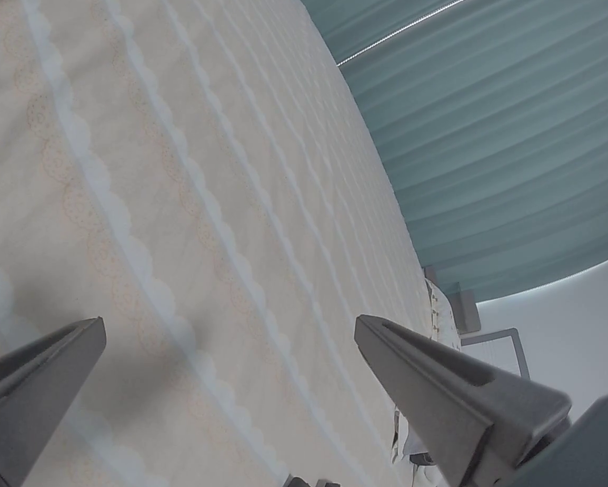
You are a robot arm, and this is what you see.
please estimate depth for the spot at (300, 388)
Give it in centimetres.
26.8 centimetres
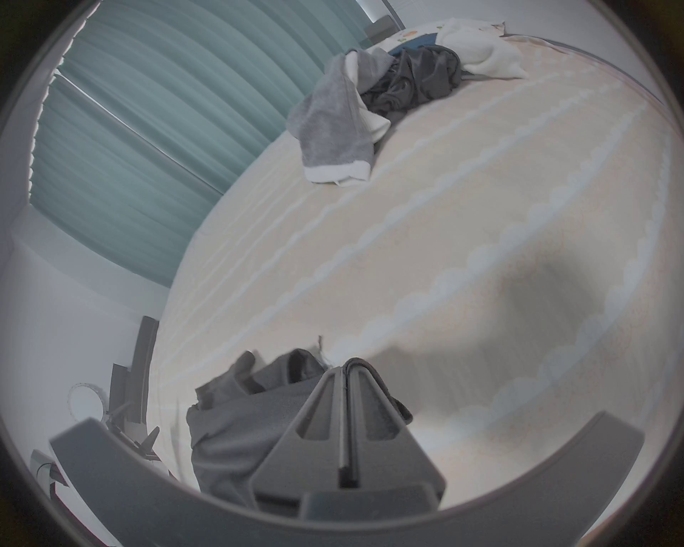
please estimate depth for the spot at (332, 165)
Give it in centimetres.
22.2 centimetres
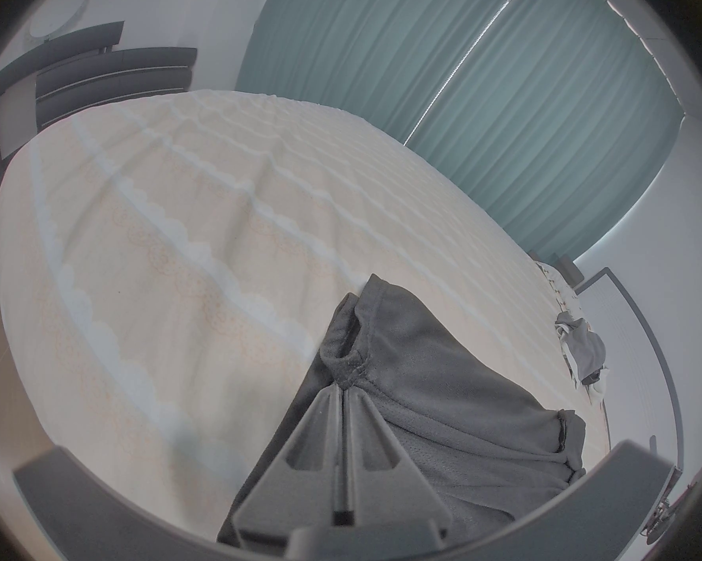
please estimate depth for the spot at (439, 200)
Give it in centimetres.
50.6 centimetres
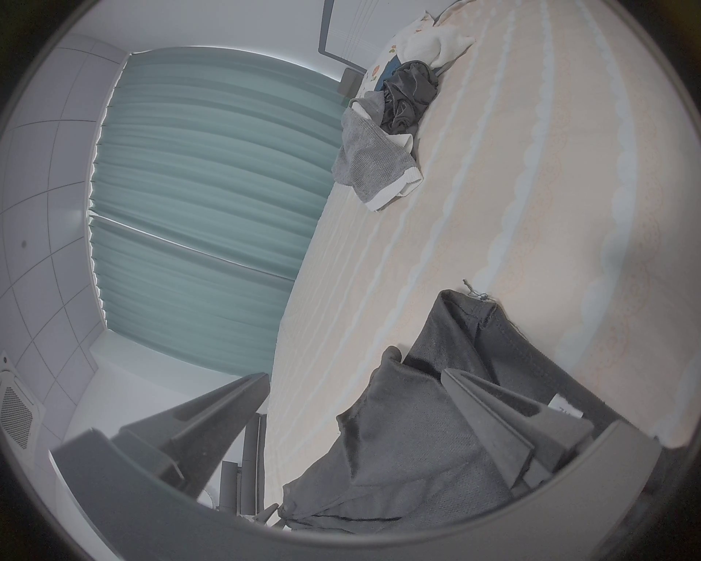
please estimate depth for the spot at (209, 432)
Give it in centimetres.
4.3 centimetres
